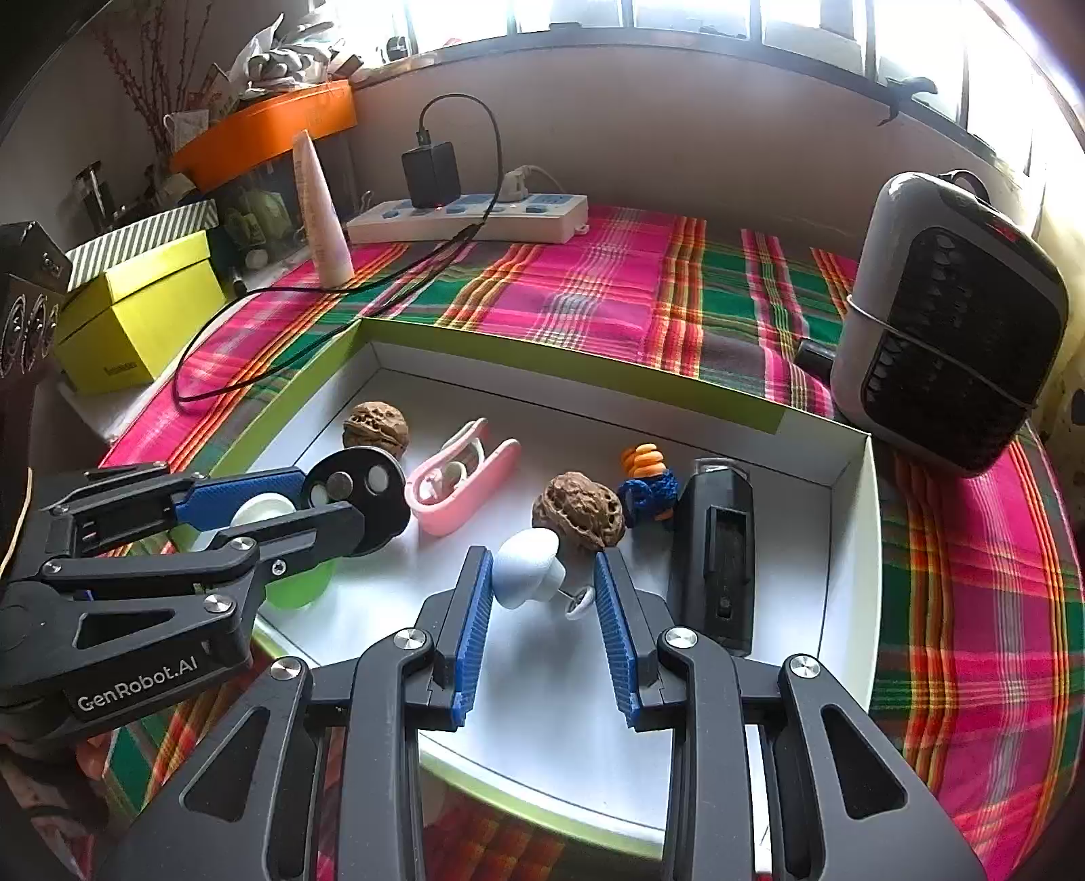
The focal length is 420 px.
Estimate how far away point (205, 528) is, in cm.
11.5
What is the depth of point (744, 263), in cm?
28.7
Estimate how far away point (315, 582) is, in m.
0.131
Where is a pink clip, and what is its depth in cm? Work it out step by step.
Position in the image: (454, 481)
Edges: (438, 451), (484, 500)
Apparent span = sqrt((484 - 438)^2 + (500 - 451)^2) = 67 px
Real span ≈ 2.5 cm
Depth = focal length * real span / apparent span = 420 * 2.5 / 67 = 15.7 cm
